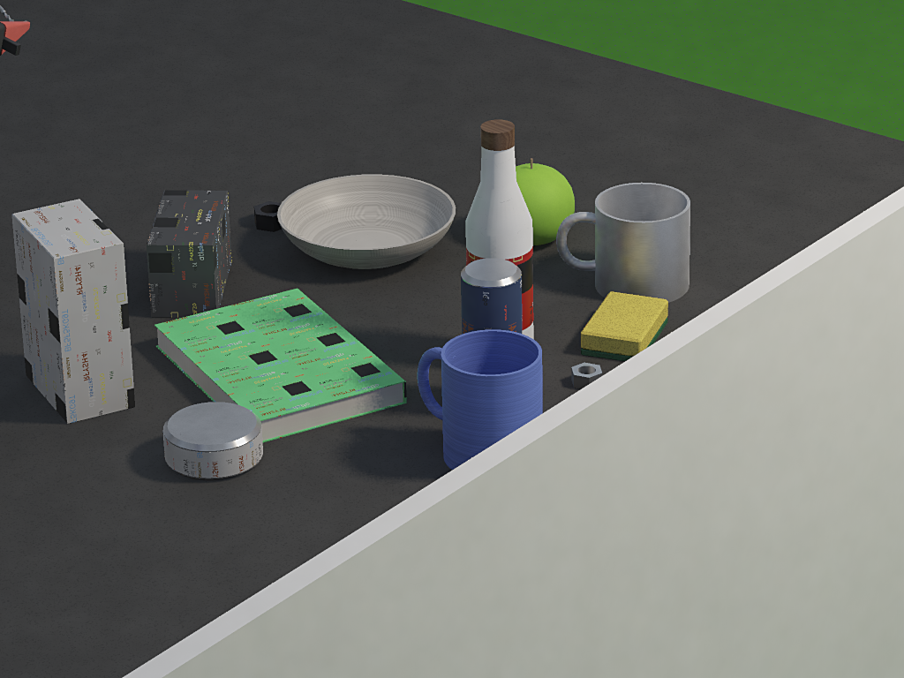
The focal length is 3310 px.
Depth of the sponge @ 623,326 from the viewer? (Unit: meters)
Around 3.02 meters.
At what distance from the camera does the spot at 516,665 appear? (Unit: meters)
Around 2.42 meters.
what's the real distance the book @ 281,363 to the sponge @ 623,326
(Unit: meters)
Around 0.32 meters.
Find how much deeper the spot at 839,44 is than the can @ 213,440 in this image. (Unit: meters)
Around 2.61 meters.
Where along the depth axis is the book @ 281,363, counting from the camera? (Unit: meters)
Around 2.97 meters.
